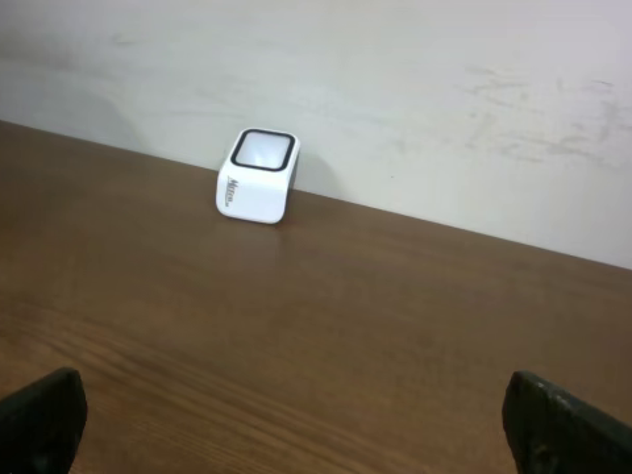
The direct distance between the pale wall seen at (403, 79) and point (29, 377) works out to 51.8 cm.
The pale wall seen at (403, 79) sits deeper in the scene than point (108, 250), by 11.5 cm.
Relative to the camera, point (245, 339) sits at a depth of 36.1 cm.
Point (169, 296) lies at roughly 39.5 cm from the camera.
